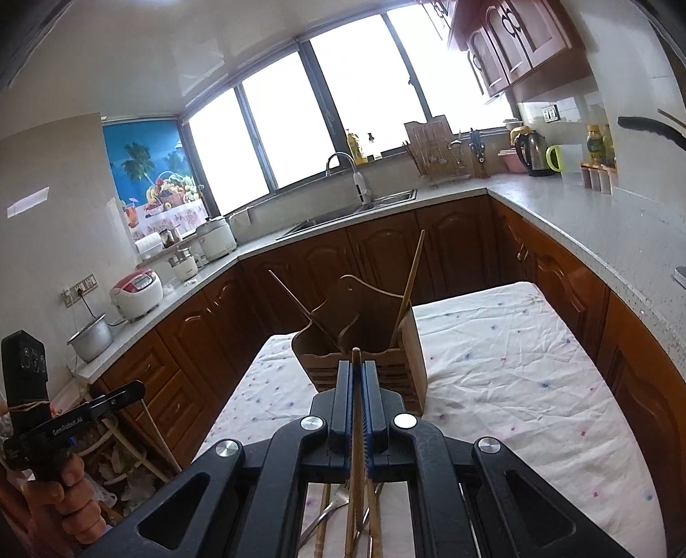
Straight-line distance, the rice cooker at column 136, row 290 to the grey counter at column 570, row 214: 1.67 m.
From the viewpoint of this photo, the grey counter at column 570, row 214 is 0.49 m away.
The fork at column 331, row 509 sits 0.23 m from the camera.
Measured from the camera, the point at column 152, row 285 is 1.14 m away.
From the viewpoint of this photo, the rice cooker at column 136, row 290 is 1.05 m away.
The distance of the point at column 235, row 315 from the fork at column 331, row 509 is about 1.40 m.
